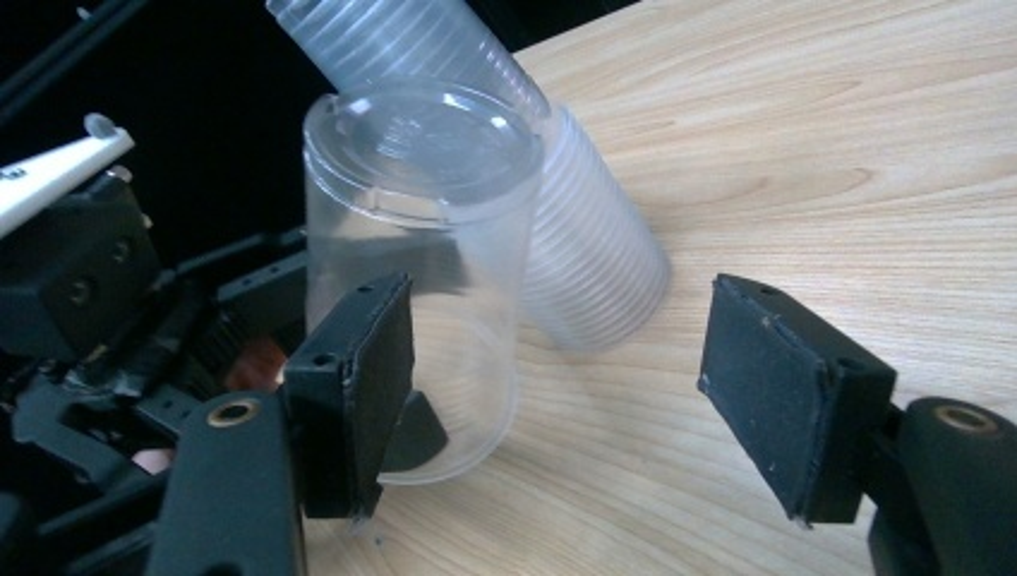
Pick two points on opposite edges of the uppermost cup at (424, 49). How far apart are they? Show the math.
Real span ≈ 7.7 cm
Edge pixels: (283, 28), (517, 63)
Span in the image = √((517 - 283)² + (63 - 28)²) = 237 px
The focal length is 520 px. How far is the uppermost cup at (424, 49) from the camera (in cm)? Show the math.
Distance from the camera = focal length · real span / span in the image = 520 · 7.7 / 237 = 16.9 cm
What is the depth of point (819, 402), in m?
0.070
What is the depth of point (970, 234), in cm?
17.4
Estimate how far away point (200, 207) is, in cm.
83.7
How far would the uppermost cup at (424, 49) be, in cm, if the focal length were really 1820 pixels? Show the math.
Distance from the camera = focal length · real span / span in the image = 1820 · 7.7 / 237 = 59.1 cm
